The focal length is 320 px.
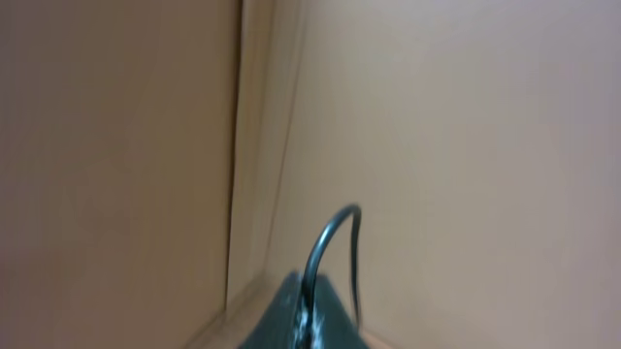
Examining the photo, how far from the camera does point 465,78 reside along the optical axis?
344mm

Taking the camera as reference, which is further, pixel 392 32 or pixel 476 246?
pixel 476 246

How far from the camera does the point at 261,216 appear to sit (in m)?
0.505

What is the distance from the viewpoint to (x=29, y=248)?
0.747 feet

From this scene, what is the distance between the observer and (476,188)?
0.384 m

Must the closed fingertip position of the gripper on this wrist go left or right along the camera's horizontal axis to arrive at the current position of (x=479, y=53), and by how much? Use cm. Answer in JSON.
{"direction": "right", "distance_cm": 17.9}

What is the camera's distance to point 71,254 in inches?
10.06

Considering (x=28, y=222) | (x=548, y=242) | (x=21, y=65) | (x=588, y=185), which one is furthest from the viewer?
(x=548, y=242)

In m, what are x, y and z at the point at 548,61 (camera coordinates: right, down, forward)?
(0.235, -0.113, 0.307)

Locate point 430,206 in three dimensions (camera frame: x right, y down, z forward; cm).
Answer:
(15.9, 4.1, 42.0)

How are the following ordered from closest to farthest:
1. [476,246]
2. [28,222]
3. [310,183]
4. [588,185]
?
[28,222] → [588,185] → [476,246] → [310,183]

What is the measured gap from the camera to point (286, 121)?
0.459 metres

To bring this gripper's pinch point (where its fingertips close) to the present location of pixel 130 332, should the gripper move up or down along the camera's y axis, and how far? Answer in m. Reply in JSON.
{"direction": "down", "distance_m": 0.137}

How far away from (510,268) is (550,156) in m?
0.155

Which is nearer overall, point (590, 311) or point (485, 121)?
point (485, 121)

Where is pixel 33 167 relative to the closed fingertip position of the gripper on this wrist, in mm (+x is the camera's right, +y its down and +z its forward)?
(-190, -39, 119)

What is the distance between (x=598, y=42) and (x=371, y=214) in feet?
1.015

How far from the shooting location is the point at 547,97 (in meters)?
0.318

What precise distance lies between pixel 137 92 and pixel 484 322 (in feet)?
1.709

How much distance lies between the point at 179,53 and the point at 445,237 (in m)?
0.388

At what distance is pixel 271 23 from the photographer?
37.5cm

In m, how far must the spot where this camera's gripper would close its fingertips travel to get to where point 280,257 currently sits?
0.508

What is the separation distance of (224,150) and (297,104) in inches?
5.09

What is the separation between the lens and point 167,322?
387 millimetres

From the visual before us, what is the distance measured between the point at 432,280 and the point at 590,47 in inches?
13.16

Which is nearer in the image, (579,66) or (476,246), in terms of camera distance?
(579,66)

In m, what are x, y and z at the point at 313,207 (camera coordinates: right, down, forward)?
(0.004, 0.052, 0.508)
